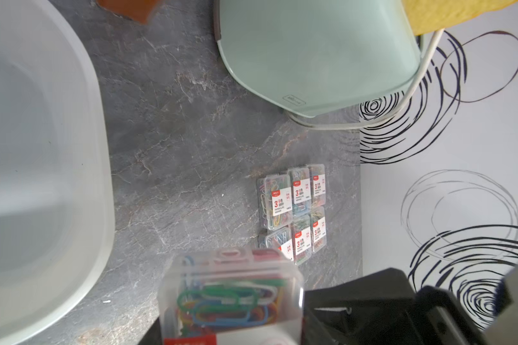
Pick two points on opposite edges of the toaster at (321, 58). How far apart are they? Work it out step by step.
True span ≈ 20.4 cm
Edge pixels: (222, 58), (420, 58)
Span in pixels = 420 - 222 = 198 px
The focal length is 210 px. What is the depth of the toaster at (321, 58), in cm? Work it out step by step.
Depth = focal length * true span / span in pixels = 210 * 20.4 / 198 = 21.6 cm
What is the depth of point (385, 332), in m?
0.146
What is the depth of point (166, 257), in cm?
21.6
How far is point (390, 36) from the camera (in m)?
0.184
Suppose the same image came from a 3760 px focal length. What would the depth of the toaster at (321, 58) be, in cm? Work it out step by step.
Depth = focal length * true span / span in pixels = 3760 * 20.4 / 198 = 387.4 cm
